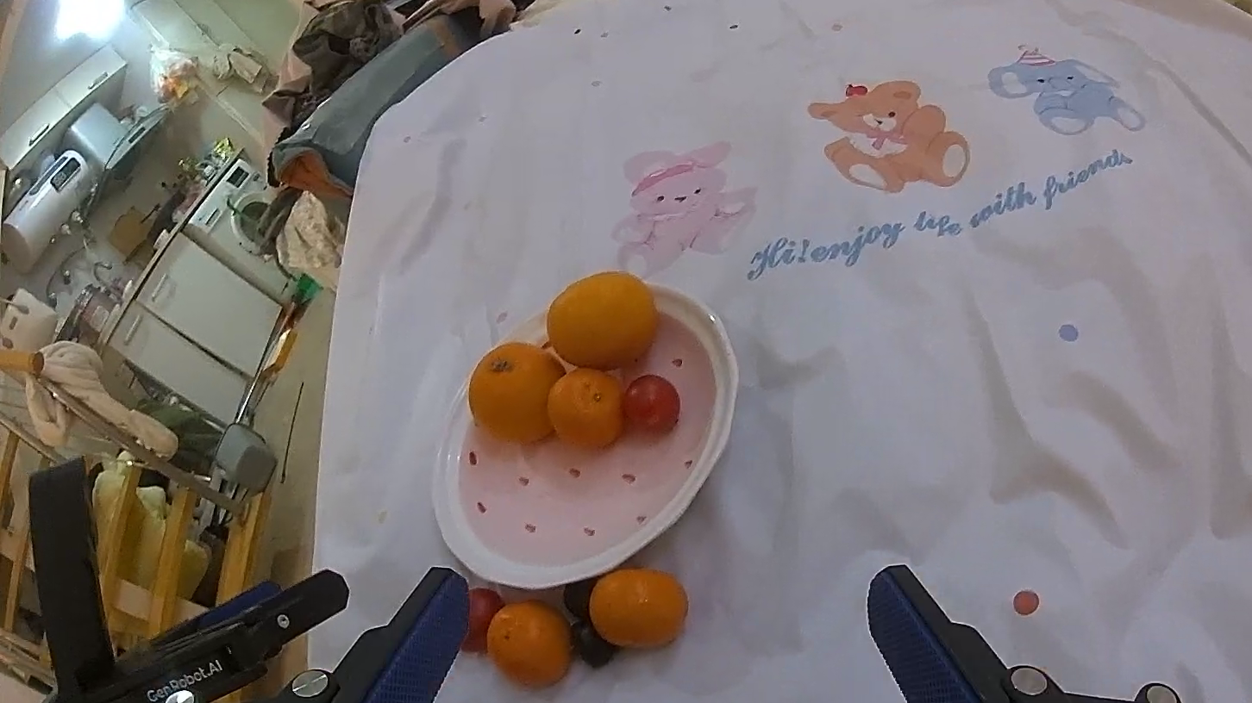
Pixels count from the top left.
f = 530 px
Question: What's the grasp width for the tomato at pixel (648, 403)?
Answer: Approximately 3 cm

